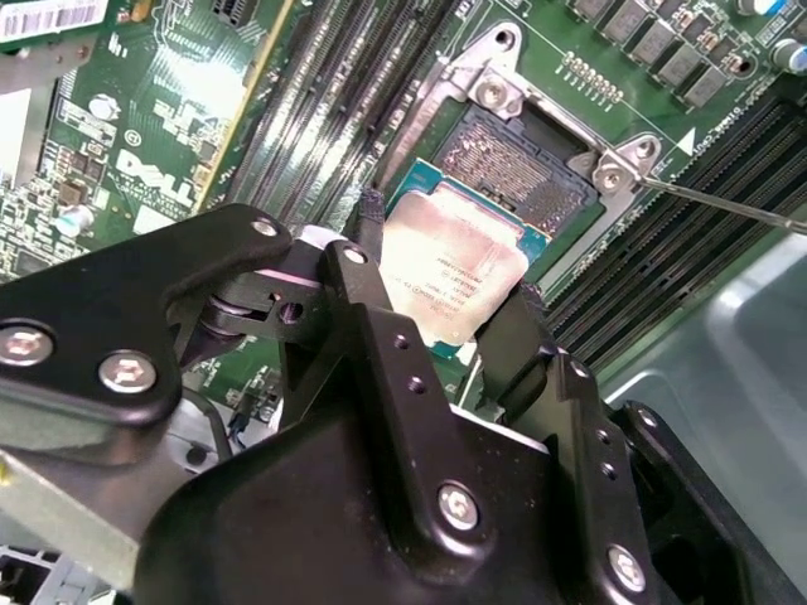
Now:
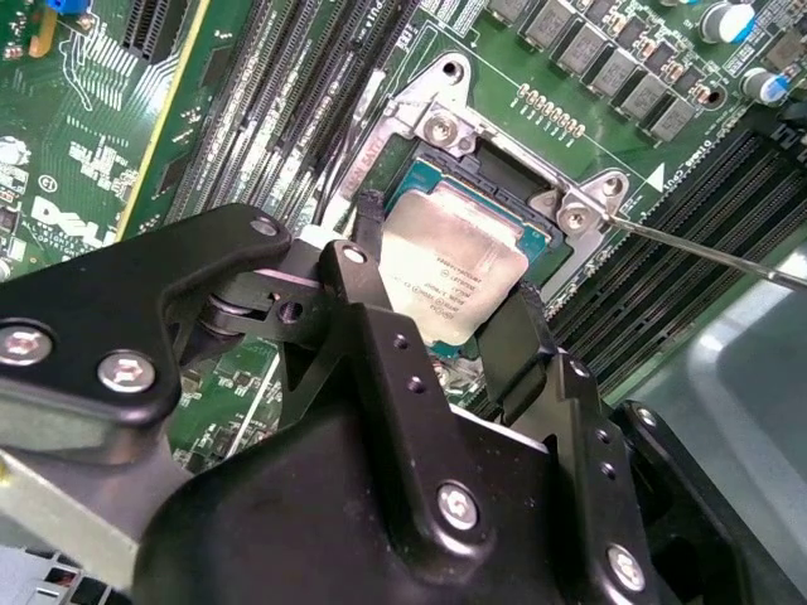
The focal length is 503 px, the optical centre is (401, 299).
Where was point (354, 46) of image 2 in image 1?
[417, 14]
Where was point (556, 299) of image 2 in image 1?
[587, 255]
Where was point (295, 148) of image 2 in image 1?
[357, 108]
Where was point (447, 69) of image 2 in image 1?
[499, 38]
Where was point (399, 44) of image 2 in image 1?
[457, 14]
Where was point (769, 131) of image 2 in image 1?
[795, 99]
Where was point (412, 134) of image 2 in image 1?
[465, 97]
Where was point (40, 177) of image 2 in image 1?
[127, 131]
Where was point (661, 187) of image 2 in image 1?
[691, 150]
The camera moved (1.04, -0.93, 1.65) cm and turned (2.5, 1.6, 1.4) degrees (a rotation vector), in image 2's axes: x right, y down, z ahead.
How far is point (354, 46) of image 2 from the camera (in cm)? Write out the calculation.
In image 1: (417, 14)
Lens distortion: small
Without the rotation = (417, 14) rotated by (-2.5, -1.6, -1.4) degrees = (396, 42)
Disparity in x = 396 - 354 = 42 px
Pixels from centre = 396 - 401 = -5 px
Depth = (focal length · move right - pixels from centre · move ahead) / disparity = (503 · 1.04 - (-5) · 1.65) / 42 = (523.12 - (-8.25)) / 42 = 531.37 / 42 = 12.7 cm
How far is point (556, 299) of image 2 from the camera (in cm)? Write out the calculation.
In image 1: (587, 255)
Lens distortion: small
Without the rotation = (587, 255) rotated by (-2.5, -1.6, -1.4) degrees = (570, 273)
Disparity in y = 273 - 299 = -26 px
Pixels from centre = 273 - 299 = -26 px
Depth = (focal length · move down - pixels from centre · move ahead) / disparity = (503 · (-0.93) - (-26) · 1.65) / (-26) = (-467.79 - (-42.9)) / (-26) = -424.89 / (-26) = 16.3 cm
